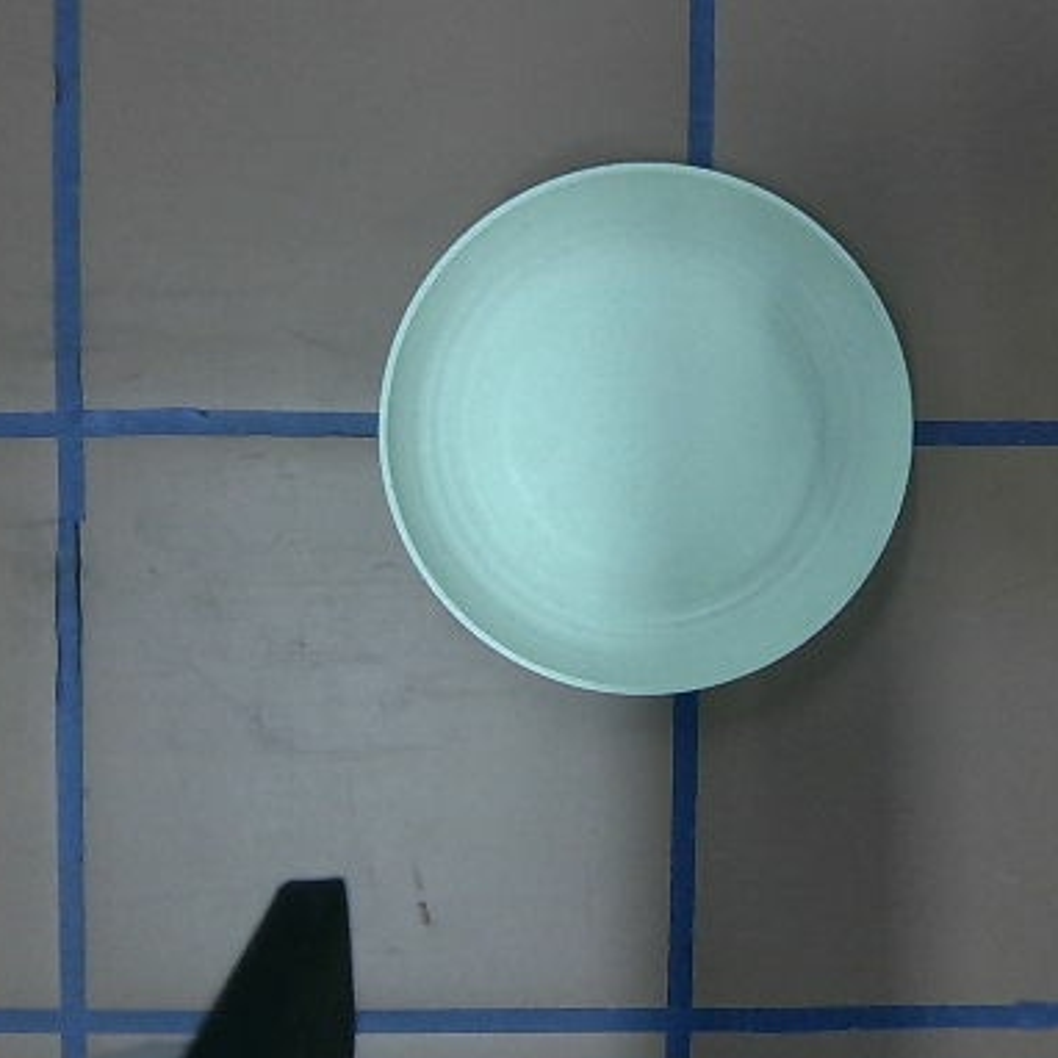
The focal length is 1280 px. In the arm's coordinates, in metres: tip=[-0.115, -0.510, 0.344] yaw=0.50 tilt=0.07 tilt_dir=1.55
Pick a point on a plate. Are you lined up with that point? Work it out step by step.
Plate: at (646, 433)
Where the gripper would land: (637, 546)
Offset right in the image ≈ 0.004 m
Offset up in the image ≈ 0.045 m
Image right, in the arm's axes = (cos(yaw), sin(yaw)) = (cos(0.50), sin(0.50)) = (0.878, 0.479)
Image up, in the arm's axes = (-sin(yaw), cos(yaw)) = (-0.479, 0.878)
Move = offset right × image right + offset up × image up = 0.004 × (0.878, 0.479) + 0.045 × (-0.479, 0.878) = (-0.018, 0.041) m
Target = tip + move = (-0.115, -0.510) + (-0.018, 0.041) = (-0.133, -0.469) m
Length of the move = √((-0.018)² + 0.041²) = 0.045 m
Lined up (within 0.02 m)? 0.045 ≥ 0.02, so no
